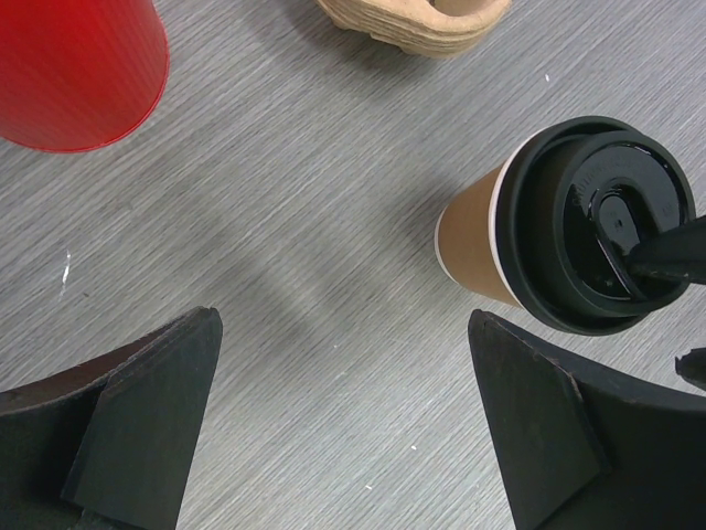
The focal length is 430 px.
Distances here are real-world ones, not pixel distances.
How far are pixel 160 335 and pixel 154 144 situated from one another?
0.504 ft

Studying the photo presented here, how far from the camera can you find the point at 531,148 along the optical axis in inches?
6.67

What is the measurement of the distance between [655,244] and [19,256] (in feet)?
0.932

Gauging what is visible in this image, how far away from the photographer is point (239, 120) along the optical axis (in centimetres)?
24.1

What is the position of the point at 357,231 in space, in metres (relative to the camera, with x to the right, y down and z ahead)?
(0.002, -0.021, 0.254)

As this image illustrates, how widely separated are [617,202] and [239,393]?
0.667 feet

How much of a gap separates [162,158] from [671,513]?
0.245m

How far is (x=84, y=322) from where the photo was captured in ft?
0.730

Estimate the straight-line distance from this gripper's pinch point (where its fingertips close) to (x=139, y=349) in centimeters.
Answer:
6.6

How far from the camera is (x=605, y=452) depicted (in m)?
0.073

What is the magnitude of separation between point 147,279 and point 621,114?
32.0cm

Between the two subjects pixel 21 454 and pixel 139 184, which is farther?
pixel 139 184

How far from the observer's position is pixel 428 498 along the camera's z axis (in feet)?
0.851

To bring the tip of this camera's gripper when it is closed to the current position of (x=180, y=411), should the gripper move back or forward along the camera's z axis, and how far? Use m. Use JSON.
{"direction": "back", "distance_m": 0.034}

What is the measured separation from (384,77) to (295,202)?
93 mm

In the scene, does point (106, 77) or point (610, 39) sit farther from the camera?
point (610, 39)

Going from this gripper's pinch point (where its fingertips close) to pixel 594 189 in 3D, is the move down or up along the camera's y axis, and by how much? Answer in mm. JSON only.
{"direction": "up", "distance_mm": 48}

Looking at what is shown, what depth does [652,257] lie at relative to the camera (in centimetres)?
14.8

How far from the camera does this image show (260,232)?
0.794 feet

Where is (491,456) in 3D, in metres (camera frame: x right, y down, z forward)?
(0.086, 0.118, 0.269)

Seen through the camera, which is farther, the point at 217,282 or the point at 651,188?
the point at 217,282

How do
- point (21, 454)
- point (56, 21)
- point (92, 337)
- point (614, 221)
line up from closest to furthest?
point (21, 454), point (56, 21), point (614, 221), point (92, 337)

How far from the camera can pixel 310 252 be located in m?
0.248

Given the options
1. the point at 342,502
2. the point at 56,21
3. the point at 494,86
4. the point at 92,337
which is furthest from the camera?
the point at 494,86

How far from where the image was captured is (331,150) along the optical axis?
0.251 metres

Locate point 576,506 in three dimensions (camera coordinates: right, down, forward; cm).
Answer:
(4.3, 4.6, 8.2)

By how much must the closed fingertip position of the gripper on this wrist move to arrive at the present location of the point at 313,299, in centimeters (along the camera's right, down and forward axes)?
(-2.0, 0.0, 9.8)
